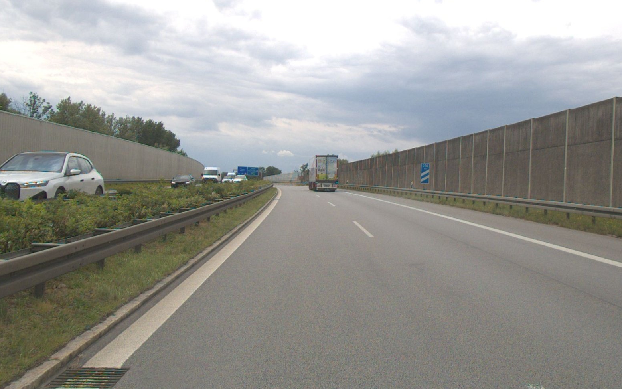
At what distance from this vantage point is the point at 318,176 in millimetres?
72878

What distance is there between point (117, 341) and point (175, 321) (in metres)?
0.88

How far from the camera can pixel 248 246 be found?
568 inches

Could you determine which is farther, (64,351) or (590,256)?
(590,256)

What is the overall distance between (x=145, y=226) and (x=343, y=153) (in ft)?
205

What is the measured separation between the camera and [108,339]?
6.11 m

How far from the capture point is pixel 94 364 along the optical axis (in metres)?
5.30

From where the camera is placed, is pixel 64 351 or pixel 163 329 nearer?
pixel 64 351

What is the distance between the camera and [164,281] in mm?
9110

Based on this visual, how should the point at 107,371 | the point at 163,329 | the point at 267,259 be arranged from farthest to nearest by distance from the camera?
the point at 267,259 > the point at 163,329 > the point at 107,371

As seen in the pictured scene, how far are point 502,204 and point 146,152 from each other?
53.1 metres

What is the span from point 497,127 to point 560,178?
30.4 ft

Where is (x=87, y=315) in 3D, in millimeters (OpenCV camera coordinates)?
(-2248, 1156, 6581)

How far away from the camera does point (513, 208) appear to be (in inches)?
1069

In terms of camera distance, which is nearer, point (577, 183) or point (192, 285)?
point (192, 285)

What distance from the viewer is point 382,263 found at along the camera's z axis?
37.9 ft

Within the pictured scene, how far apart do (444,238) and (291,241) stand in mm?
3927

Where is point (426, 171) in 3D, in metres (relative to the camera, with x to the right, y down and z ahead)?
(9.00, -1.70, 49.86)

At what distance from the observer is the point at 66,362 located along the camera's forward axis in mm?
5238

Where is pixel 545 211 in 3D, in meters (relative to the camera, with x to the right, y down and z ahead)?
(8.83, 0.61, 24.05)

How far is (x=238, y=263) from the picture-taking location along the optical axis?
1153 centimetres

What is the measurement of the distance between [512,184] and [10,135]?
28754mm

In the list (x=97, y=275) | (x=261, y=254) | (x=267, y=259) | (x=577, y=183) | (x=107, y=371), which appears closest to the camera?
(x=107, y=371)
